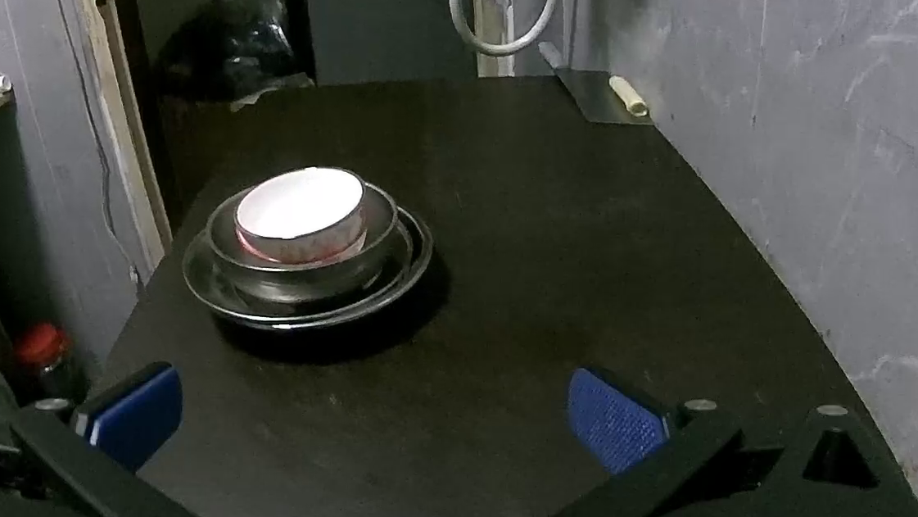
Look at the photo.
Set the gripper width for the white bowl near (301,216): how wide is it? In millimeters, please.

86

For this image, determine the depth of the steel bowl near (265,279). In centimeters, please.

37.1

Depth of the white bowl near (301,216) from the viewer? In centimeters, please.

38.2

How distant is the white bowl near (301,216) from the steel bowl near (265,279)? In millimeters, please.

46

